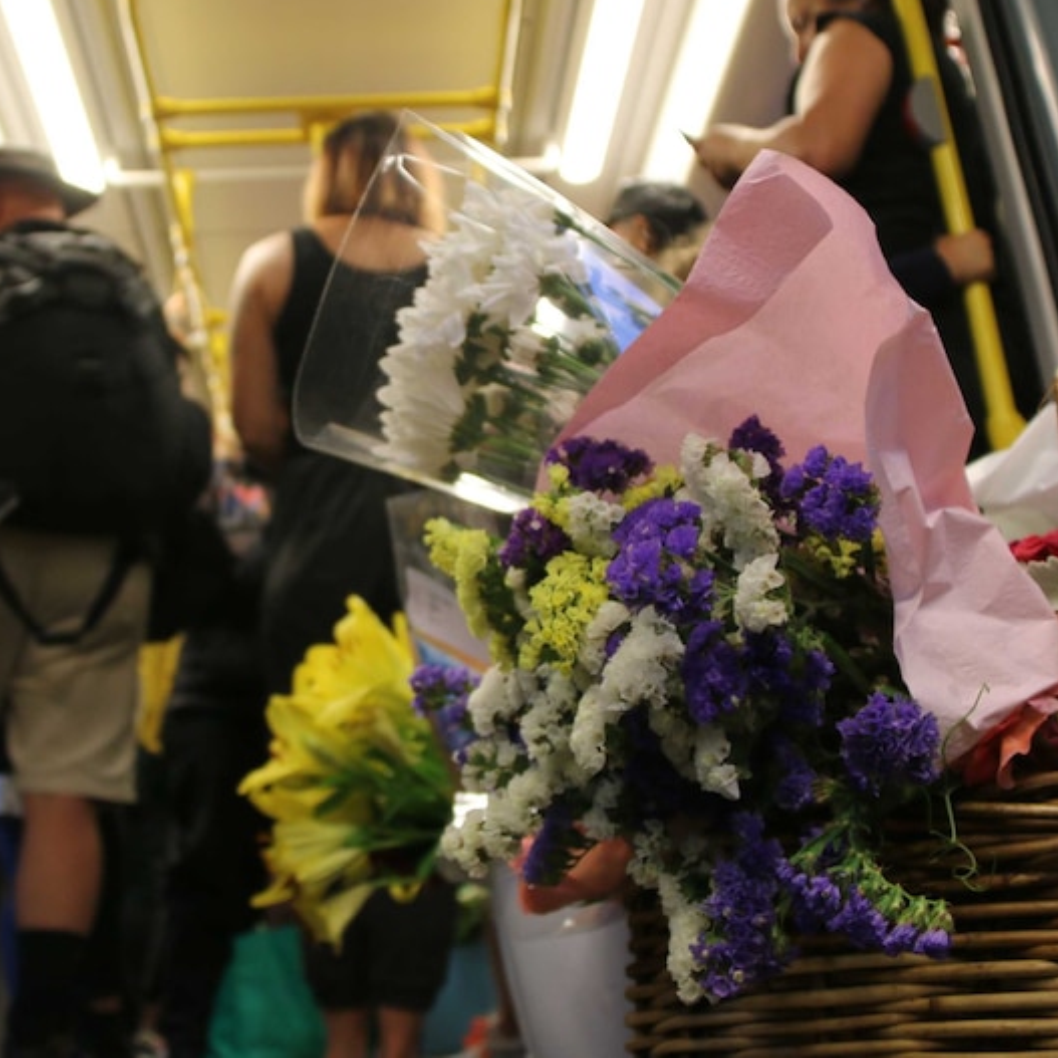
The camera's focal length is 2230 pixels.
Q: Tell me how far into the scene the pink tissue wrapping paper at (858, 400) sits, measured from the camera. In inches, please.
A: 66.8 in
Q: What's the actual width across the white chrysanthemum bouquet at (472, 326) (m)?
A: 0.244 m
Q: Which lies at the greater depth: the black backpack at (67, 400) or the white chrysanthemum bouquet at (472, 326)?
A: the black backpack
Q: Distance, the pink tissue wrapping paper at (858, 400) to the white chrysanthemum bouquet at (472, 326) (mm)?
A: 338 mm
